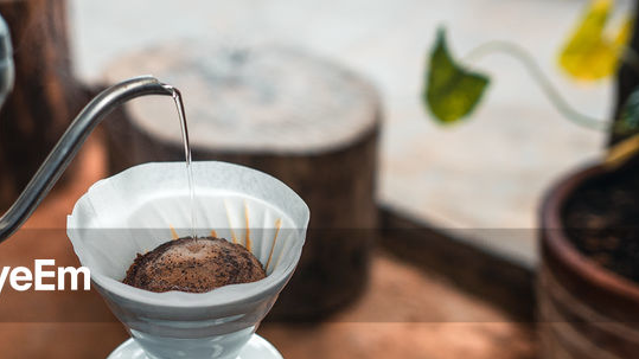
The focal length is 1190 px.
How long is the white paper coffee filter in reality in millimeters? 121 mm
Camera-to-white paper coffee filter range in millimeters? 606 mm
